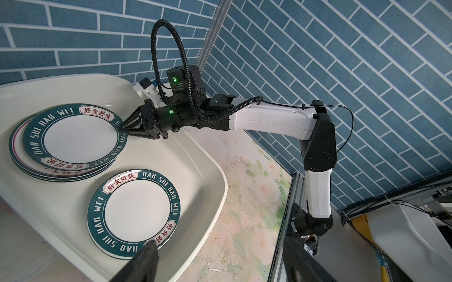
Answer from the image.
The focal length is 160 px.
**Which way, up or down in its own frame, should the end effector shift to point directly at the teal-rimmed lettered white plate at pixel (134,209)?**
down

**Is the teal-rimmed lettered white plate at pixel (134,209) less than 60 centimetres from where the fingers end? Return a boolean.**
true

